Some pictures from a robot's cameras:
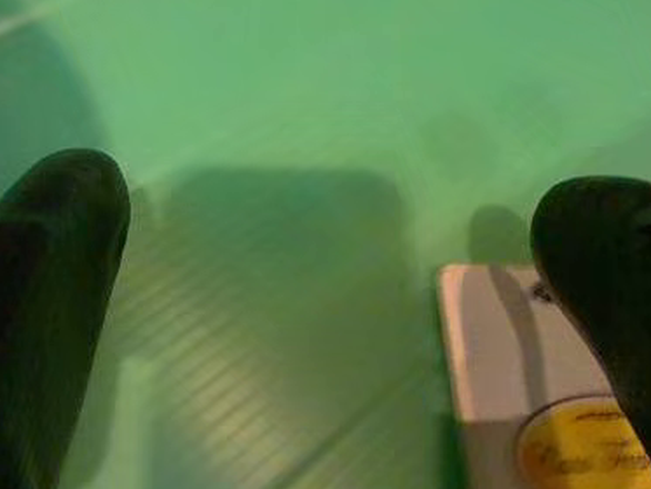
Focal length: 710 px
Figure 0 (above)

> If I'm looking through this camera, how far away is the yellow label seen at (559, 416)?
5.0 inches.
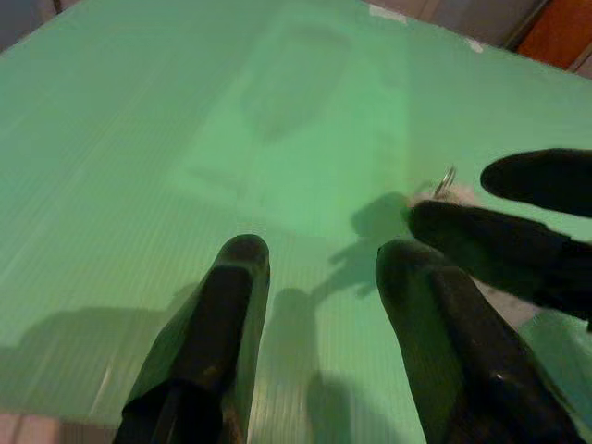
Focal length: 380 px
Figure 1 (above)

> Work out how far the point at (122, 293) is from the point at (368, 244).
4.5 inches.
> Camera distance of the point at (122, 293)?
5.8 inches.
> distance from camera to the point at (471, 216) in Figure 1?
5.3 inches.
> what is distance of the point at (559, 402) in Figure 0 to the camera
5.0 inches.
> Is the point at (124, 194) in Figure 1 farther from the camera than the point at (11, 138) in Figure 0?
Yes.
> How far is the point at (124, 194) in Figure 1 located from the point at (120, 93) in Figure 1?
2.9 inches.
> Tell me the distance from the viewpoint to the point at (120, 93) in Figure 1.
8.4 inches.
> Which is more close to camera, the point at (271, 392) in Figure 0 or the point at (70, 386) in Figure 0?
The point at (70, 386) in Figure 0.
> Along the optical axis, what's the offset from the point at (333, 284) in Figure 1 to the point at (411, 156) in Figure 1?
2.8 inches.
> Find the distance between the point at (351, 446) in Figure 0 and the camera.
4.9 inches.
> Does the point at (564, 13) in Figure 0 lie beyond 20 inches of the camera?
No.
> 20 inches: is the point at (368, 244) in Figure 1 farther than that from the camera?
No.
